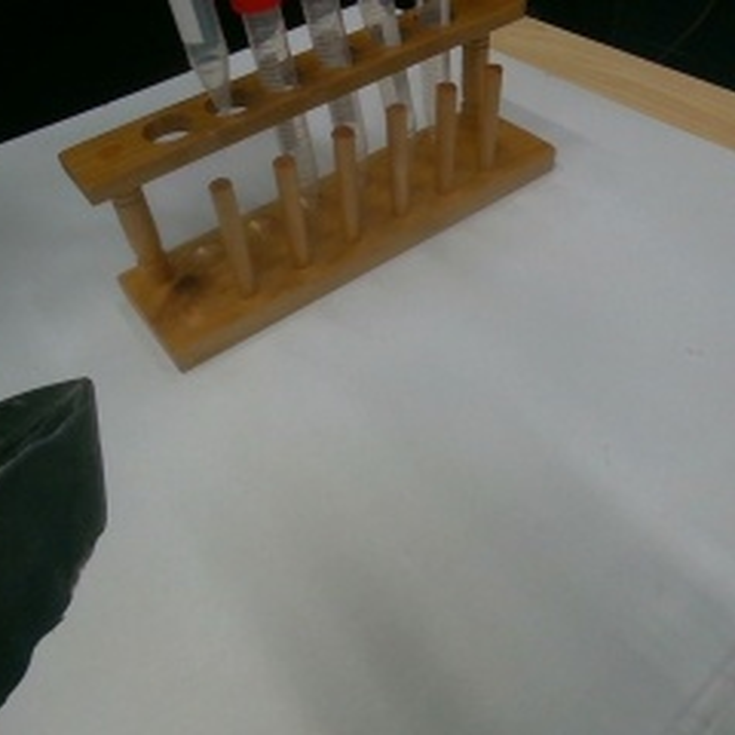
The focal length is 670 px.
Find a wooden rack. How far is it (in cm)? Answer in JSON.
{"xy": [215, 286], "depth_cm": 31.8}
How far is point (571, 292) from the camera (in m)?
0.32
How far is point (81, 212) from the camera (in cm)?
39.6
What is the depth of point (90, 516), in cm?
8.0
